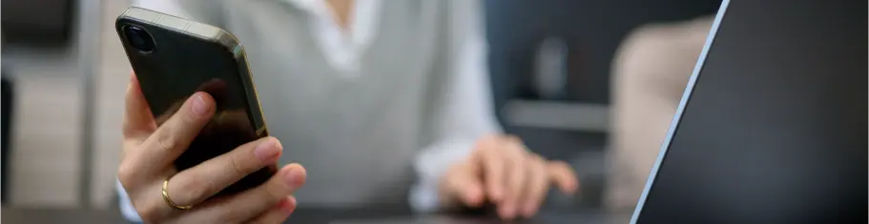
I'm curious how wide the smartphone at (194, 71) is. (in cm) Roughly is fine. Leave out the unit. 6
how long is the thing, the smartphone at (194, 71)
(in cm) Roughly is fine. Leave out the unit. 12
